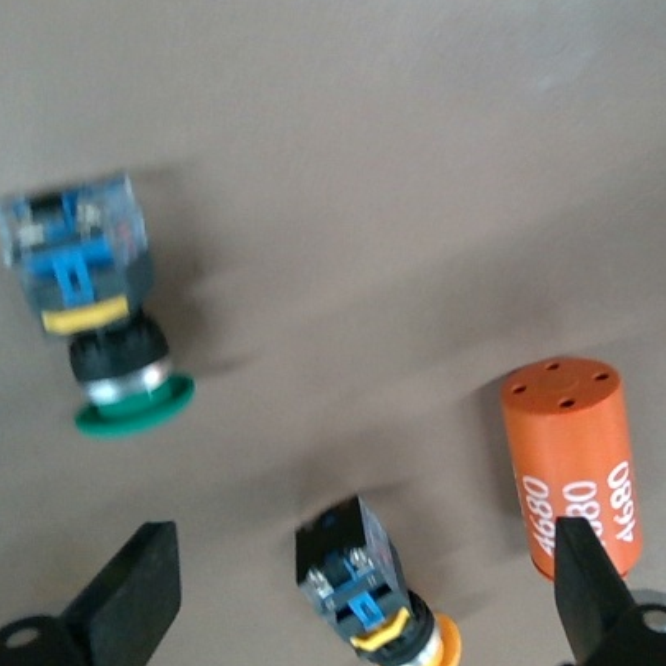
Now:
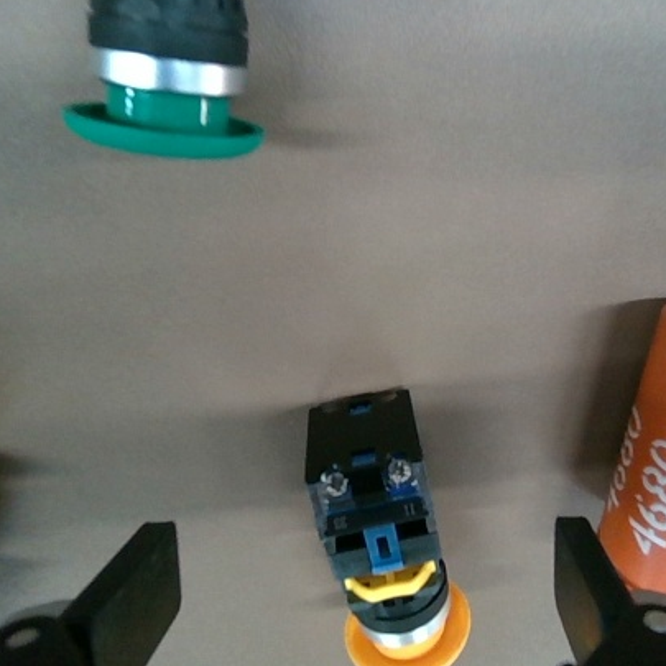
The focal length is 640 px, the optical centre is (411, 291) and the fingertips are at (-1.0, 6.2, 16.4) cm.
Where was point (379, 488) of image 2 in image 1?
[346, 572]
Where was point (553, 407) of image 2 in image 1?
[465, 470]
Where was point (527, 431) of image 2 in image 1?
[455, 492]
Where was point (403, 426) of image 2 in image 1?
[354, 524]
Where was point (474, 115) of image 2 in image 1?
[331, 307]
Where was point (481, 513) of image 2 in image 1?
[450, 559]
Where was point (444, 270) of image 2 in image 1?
[349, 409]
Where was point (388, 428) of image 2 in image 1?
[344, 528]
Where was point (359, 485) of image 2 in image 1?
[332, 575]
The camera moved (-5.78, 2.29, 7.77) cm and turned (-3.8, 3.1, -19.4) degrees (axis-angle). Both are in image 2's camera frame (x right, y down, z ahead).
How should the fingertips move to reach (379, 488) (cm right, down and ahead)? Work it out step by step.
Same point in image 1: (346, 572)
Lens distortion: small
Corrected for the turn = (346, 572) rotated by (3.8, -3.1, 19.4) degrees = (232, 484)
Disparity in x = 232 - 379 = -147 px
Pixels from centre = 232 - 411 = -179 px
Depth = (focal length * move right - pixels from centre * move ahead) / disparity = (640 * (-5.78) - (-179) * 7.77) / (-147) = (-3699.2 - (-1390.83)) / (-147) = -2308.37 / (-147) = 15.7 cm
Right of the camera = (x - centre x) * depth / focal length = (379 - 411) * 15.7 / 640 = -0.8 cm
Down from the camera = (y - centre y) * depth / focal length = (488 - 291) * 15.7 / 640 = 4.8 cm
Offset = (right, down, depth) - fingertips = (-0.8, 4.8, 15.7) - (-1.0, 6.2, 16.4) = (0.2, -1.4, -0.7) cm
If I closed now, would that point be between the fingertips? maybe
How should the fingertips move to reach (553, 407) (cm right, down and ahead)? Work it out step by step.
Same point in image 1: (465, 470)
Lens distortion: small
Corrected for the turn = (465, 470) rotated by (3.8, -3.1, 19.4) degrees = (376, 428)
Disparity in x = 376 - 553 = -177 px
Pixels from centre = 376 - 411 = -35 px
Depth = (focal length * move right - pixels from centre * move ahead) / disparity = (640 * (-5.78) - (-35) * 7.77) / (-177) = (-3699.2 - (-271.95)) / (-177) = -3427.25 / (-177) = 19.4 cm
Right of the camera = (x - centre x) * depth / focal length = (553 - 411) * 19.4 / 640 = 4.3 cm
Down from the camera = (y - centre y) * depth / focal length = (407 - 291) * 19.4 / 640 = 3.5 cm
Offset = (right, down, depth) - fingertips = (4.3, 3.5, 19.4) - (-1.0, 6.2, 16.4) = (5.3, -2.7, 3.0) cm
If I closed now, would that point be between the fingertips? no
